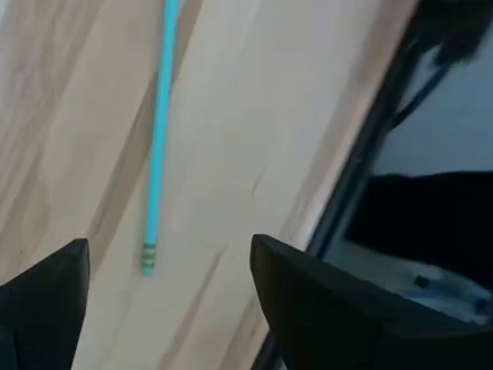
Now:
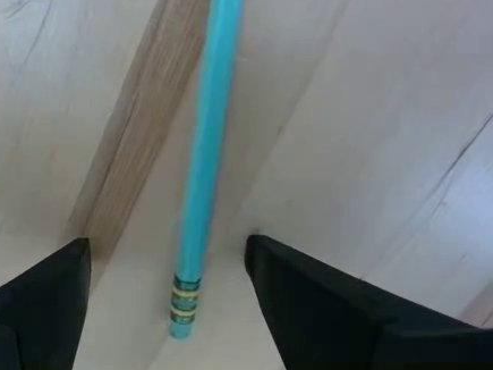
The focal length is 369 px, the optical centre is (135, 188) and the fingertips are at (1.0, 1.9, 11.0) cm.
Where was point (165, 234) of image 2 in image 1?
[138, 222]
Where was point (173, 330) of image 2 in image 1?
[143, 272]
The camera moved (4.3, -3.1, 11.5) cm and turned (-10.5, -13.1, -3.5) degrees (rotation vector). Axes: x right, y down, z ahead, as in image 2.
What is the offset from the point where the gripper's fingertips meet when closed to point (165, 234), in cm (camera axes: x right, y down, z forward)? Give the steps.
Match in image 1: (138, 222)
Lens distortion: small
Corrected for the turn = (138, 222) rotated by (10.5, 13.1, 3.5) degrees = (224, 157)
Parallax in y = 157 - 234 = -77 px
Pixels from centre = 157 - 188 = -31 px
Depth = (focal length · move down - pixels from centre · move ahead) / parallax = (369 · (-3.1) - (-31) · 11.5) / (-77) = (-1143.9 - (-356.5)) / (-77) = -787.4 / (-77) = 10.2 cm
Right of the camera = (x - centre x) · depth / focal length = (165 - 135) · 10.2 / 369 = 0.8 cm
Down from the camera = (y - centre y) · depth / focal length = (234 - 188) · 10.2 / 369 = 1.3 cm
From the fingertips = (right, down, depth) - fingertips = (0.8, 1.3, 10.2) - (1.0, 1.9, 11.0) = (-0.2, -0.6, -0.8) cm
Would the fingertips close on that exact spot? yes
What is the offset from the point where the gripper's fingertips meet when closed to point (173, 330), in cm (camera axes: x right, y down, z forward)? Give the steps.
Match in image 1: (143, 272)
Lens distortion: small
Corrected for the turn = (143, 272) rotated by (10.5, 13.1, 3.5) degrees = (225, 207)
Parallax in y = 207 - 330 = -123 px
Pixels from centre = 207 - 188 = 19 px
Depth = (focal length · move down - pixels from centre · move ahead) / parallax = (369 · (-3.1) - 19 · 11.5) / (-123) = (-1143.9 - 218.5) / (-123) = -1362.4 / (-123) = 11.1 cm
Right of the camera = (x - centre x) · depth / focal length = (173 - 135) · 11.1 / 369 = 1.1 cm
Down from the camera = (y - centre y) · depth / focal length = (330 - 188) · 11.1 / 369 = 4.3 cm
From the fingertips = (right, down, depth) - fingertips = (1.1, 4.3, 11.1) - (1.0, 1.9, 11.0) = (0.1, 2.4, 0.1) cm
Would the fingertips close on that exact spot? no
